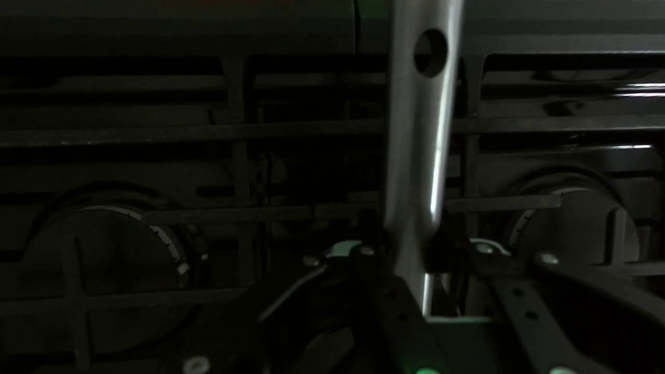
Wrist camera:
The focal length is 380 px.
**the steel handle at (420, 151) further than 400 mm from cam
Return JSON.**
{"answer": false}

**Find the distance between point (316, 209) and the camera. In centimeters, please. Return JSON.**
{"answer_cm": 23.8}

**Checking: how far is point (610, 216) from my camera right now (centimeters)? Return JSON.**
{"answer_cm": 26.4}

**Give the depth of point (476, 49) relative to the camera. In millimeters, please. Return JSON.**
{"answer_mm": 243}

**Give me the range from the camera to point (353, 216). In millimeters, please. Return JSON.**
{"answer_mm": 241}

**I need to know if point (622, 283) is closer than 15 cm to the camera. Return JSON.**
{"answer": true}

